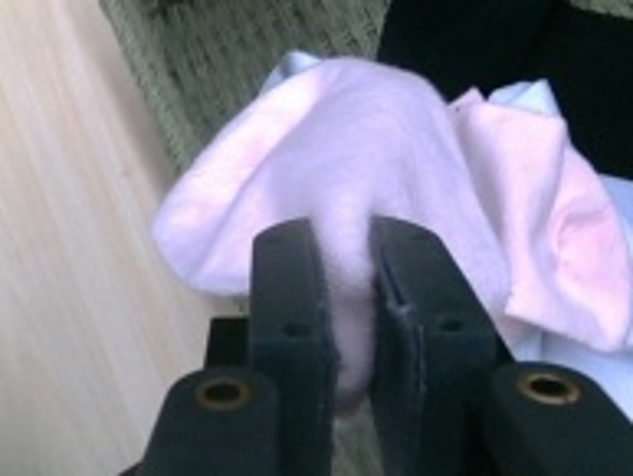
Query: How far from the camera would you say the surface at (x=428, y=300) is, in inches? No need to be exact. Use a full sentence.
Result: Looking through the camera, the surface at (x=428, y=300) is about 3 in away.
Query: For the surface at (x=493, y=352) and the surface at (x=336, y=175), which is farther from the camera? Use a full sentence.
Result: Between the surface at (x=493, y=352) and the surface at (x=336, y=175), the one lying at greater depth is the surface at (x=336, y=175).
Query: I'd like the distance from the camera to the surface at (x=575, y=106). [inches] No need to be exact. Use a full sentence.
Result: By my estimate, the surface at (x=575, y=106) is 13 in from the camera.
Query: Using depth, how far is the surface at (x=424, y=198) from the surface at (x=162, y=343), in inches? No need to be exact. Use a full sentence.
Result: Taking depth into account, the surface at (x=424, y=198) and the surface at (x=162, y=343) are 8 in apart.
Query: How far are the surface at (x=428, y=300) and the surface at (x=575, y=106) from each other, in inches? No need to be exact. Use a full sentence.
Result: Between the surface at (x=428, y=300) and the surface at (x=575, y=106), the distance is 10 in.
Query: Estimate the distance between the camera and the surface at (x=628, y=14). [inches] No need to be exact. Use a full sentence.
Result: From where the picture was taken, the surface at (x=628, y=14) is about 13 in away.
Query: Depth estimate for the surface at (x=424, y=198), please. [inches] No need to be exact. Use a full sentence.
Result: The camera is separated from the surface at (x=424, y=198) by 6 in.
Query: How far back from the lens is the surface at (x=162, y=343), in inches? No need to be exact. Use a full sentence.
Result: The surface at (x=162, y=343) lies at roughly 13 in from the camera.
